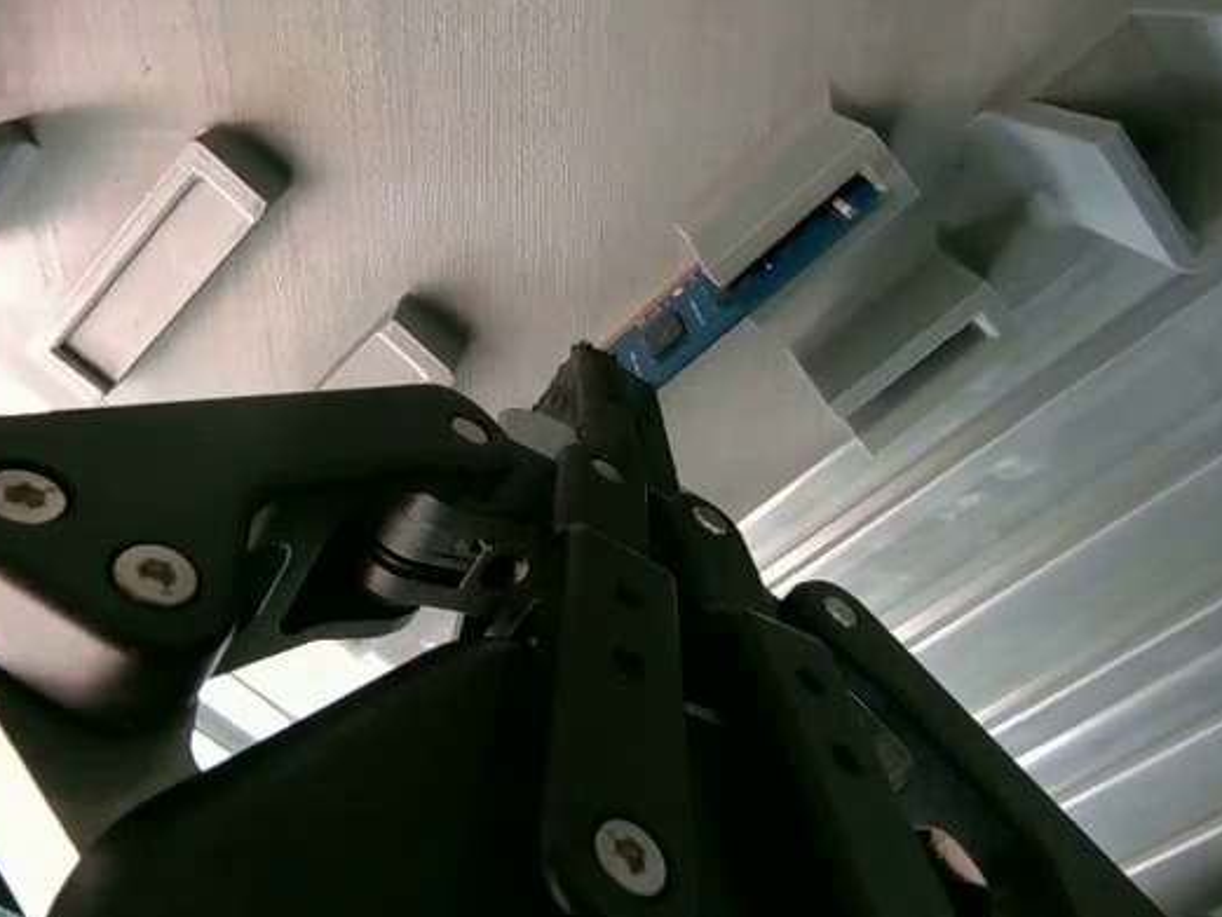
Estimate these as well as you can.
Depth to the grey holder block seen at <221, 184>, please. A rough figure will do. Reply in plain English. Along the camera's viewing axis, the grey holder block seen at <221, 184> is 7 inches out.
